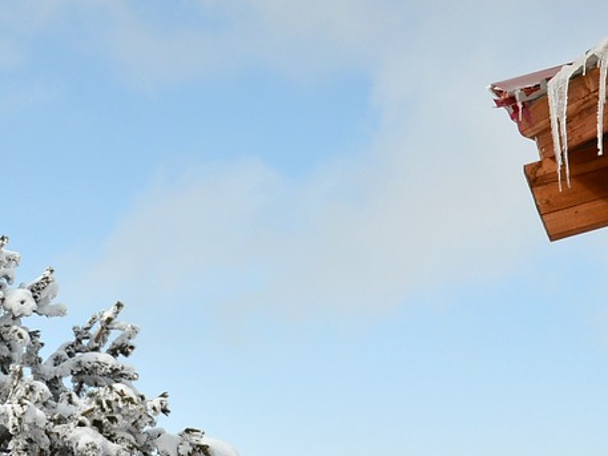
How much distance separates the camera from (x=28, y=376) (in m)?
14.5

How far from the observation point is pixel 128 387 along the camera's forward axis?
1502cm

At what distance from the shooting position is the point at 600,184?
19.2 ft

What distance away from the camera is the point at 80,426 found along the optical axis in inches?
558

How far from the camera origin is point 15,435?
45.8 feet

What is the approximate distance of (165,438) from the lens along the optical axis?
15.5 meters

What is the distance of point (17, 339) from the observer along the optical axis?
15548mm

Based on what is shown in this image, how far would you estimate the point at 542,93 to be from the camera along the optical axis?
17.0ft
